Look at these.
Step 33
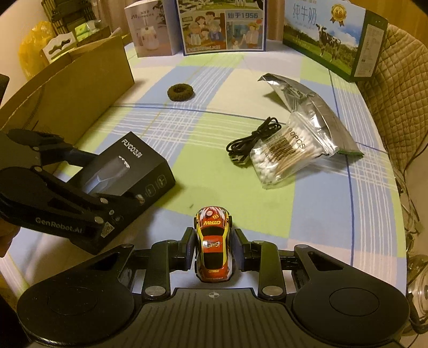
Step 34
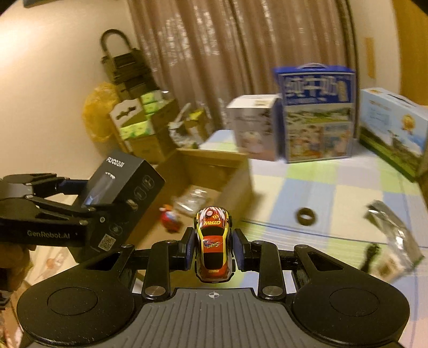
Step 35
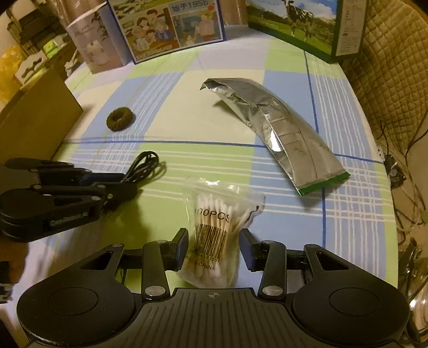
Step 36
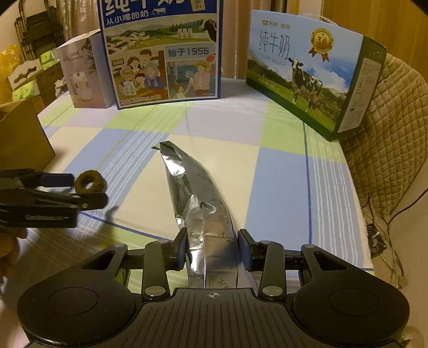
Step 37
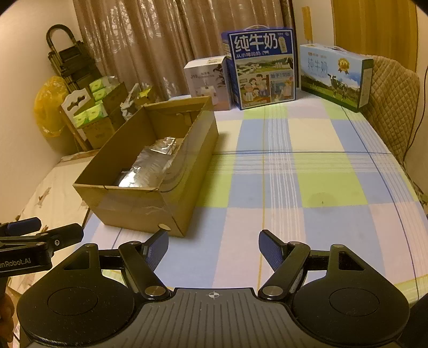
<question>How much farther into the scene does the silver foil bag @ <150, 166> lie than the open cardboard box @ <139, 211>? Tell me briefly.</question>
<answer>I'd say 87 mm.</answer>
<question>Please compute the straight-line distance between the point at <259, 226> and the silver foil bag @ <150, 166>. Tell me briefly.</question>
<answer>roughly 253 mm</answer>
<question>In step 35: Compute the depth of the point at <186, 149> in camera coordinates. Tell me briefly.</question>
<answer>I'd say 233 mm.</answer>
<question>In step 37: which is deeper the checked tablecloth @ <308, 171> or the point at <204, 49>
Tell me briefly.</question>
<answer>the point at <204, 49></answer>
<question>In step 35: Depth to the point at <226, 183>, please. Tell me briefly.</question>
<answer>Estimated at 201 mm.</answer>
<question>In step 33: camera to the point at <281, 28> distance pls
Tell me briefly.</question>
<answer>The depth is 483 mm.</answer>
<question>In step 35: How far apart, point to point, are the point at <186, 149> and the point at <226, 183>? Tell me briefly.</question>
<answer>~69 mm</answer>
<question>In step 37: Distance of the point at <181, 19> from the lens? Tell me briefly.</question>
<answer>Looks like 1156 mm.</answer>
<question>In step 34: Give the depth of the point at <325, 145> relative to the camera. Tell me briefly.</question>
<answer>About 524 mm.</answer>
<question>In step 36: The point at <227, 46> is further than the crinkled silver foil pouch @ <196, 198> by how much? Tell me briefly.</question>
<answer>Looks like 938 mm.</answer>
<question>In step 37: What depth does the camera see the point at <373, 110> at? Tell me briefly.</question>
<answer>It's roughly 637 mm from the lens.</answer>
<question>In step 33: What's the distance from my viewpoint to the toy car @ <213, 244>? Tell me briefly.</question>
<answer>It's roughly 132 mm from the lens.</answer>
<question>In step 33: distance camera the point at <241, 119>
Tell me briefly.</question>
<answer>Around 288 mm.</answer>
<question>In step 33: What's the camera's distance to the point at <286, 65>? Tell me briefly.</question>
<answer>About 396 mm.</answer>
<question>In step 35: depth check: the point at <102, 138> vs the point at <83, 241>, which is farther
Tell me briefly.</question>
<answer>The point at <102, 138> is the more distant one.</answer>
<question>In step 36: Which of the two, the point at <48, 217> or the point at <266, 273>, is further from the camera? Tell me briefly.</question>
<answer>The point at <48, 217>, by depth.</answer>
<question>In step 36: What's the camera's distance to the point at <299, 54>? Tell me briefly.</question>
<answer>Depth: 281 mm.</answer>
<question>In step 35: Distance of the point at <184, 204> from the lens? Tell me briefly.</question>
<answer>It's roughly 198 mm from the lens.</answer>
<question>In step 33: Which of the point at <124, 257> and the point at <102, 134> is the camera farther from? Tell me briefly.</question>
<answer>The point at <102, 134> is farther.</answer>
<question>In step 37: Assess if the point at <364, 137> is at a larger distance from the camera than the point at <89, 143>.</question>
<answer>nope</answer>
